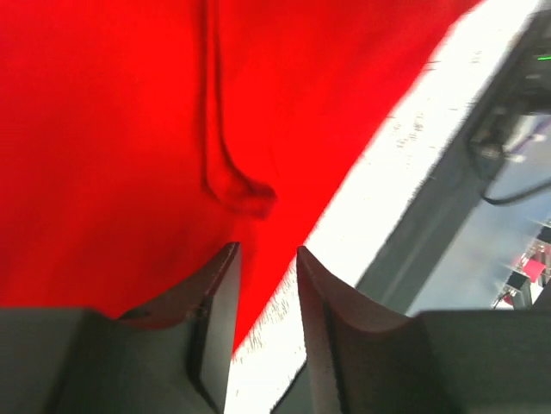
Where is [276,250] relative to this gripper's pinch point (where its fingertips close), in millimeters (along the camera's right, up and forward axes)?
(6, -7, 56)

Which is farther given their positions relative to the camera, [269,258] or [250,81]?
[269,258]

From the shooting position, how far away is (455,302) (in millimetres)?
482

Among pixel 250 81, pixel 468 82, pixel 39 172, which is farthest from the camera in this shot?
pixel 468 82

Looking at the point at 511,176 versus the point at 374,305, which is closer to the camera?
the point at 374,305

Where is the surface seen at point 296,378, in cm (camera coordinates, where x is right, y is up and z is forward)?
(2.3, -14.1, 28.3)

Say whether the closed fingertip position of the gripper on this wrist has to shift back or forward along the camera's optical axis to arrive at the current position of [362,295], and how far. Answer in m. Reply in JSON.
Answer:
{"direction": "back", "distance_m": 0.061}

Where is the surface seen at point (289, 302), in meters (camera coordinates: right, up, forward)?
(0.015, -0.064, 0.234)

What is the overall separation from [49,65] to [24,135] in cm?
2.4

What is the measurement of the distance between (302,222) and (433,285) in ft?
0.870

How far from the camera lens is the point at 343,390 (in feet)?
0.200

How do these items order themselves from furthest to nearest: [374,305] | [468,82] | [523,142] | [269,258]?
[523,142] > [468,82] > [269,258] > [374,305]

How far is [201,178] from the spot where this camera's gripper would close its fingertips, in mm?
45

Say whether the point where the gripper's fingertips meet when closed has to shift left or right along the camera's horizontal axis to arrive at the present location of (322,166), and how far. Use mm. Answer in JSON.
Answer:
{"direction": "right", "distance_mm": 33}

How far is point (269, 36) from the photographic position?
143 mm

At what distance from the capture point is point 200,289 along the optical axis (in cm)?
9.2

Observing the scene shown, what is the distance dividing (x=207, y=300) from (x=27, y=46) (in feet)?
0.298

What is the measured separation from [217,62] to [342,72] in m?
0.073

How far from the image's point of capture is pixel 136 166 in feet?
0.442

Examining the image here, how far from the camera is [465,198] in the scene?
35.0 centimetres

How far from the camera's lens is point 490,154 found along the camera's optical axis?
1.098 feet

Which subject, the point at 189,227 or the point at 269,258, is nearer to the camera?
the point at 189,227

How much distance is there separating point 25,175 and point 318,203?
0.151 metres

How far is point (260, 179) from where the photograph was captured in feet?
0.551

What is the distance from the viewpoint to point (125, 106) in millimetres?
122

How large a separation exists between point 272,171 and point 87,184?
87 millimetres

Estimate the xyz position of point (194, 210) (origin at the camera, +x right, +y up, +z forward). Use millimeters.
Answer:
(-36, 0, 162)
